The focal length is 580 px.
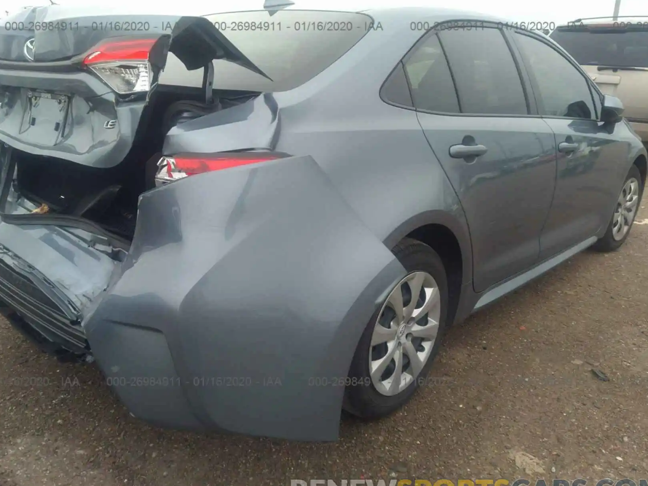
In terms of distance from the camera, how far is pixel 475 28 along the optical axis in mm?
2708

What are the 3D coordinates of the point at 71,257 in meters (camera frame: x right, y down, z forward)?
(-0.86, 0.05, 1.94)

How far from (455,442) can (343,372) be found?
75 cm

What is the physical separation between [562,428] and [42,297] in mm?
2060

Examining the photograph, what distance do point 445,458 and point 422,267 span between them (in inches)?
28.4

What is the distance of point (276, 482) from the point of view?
80.7 inches

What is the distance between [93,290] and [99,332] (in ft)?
0.63

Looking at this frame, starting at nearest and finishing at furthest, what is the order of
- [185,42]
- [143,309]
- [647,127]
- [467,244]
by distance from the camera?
[143,309] < [185,42] < [467,244] < [647,127]

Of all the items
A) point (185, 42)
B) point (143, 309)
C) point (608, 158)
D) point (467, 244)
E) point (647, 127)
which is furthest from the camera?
point (647, 127)

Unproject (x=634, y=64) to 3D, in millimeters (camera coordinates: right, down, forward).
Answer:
(3566, -2054, 6754)

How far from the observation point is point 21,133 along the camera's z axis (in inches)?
86.8

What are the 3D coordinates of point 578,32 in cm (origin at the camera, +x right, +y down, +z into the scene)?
(310, -258, 714)

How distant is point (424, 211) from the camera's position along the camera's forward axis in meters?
2.13

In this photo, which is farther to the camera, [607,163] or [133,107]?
[607,163]

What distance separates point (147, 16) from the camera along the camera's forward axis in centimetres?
205

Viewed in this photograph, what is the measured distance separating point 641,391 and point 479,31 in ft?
5.95

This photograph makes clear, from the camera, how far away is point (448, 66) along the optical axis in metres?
2.48

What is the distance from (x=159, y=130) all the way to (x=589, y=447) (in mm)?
2068

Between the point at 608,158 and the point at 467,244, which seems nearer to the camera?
the point at 467,244

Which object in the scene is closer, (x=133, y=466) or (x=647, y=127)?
(x=133, y=466)

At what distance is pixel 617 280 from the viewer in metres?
3.96

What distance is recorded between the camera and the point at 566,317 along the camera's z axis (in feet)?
11.1

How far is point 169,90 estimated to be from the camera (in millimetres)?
2151
